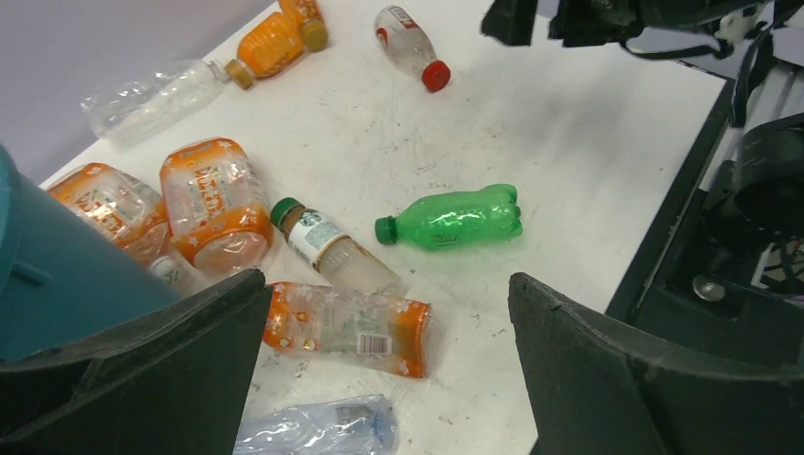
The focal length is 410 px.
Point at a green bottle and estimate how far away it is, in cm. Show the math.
Position in the image: (453, 218)
Opposite edges: (376, 230), (518, 209)
Span in the image = sqrt((518 - 376)^2 + (230 - 209)^2) = 144 px
Physical span ≈ 15.5 cm
Depth = focal length * physical span / span in the image = 410 * 15.5 / 144 = 44.1 cm
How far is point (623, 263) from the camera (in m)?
0.451
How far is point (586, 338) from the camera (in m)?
0.086
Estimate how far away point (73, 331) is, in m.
0.242
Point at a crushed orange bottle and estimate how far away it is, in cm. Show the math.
Position in the image: (272, 46)
Opposite edges: (232, 79), (296, 26)
Span in the image = sqrt((296 - 232)^2 + (79 - 26)^2) = 83 px
Physical span ≈ 12.3 cm
Depth = focal length * physical span / span in the image = 410 * 12.3 / 83 = 60.8 cm
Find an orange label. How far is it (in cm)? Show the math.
Position in the image: (210, 165)
Opposite edges: (168, 209), (261, 186)
Span in the image = sqrt((261 - 168)^2 + (209 - 186)^2) = 96 px
Physical span ≈ 10.2 cm
Depth = focal length * physical span / span in the image = 410 * 10.2 / 96 = 43.6 cm
